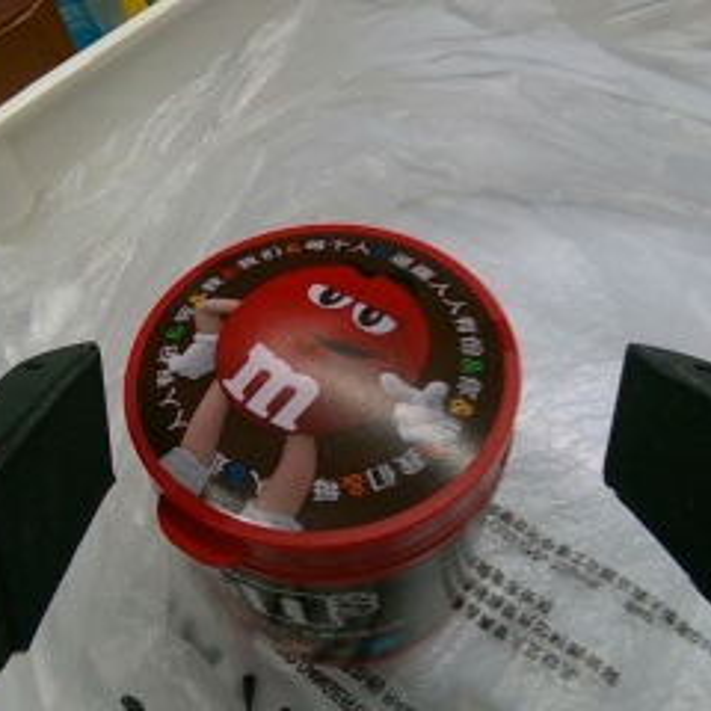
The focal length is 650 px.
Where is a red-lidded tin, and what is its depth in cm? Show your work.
Location: (321, 392)
Endpoints: (130, 364), (489, 496)
Apparent size = √((489 - 130)² + (496 - 364)²) = 382 px
Physical size ≈ 6.1 cm
Depth = focal length × physical size / apparent size = 650 × 6.1 / 382 = 10.4 cm
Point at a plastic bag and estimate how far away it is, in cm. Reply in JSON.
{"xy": [656, 155], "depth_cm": 20.7}
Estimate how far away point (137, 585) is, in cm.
15.3
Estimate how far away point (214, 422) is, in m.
0.098
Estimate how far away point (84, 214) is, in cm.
15.5
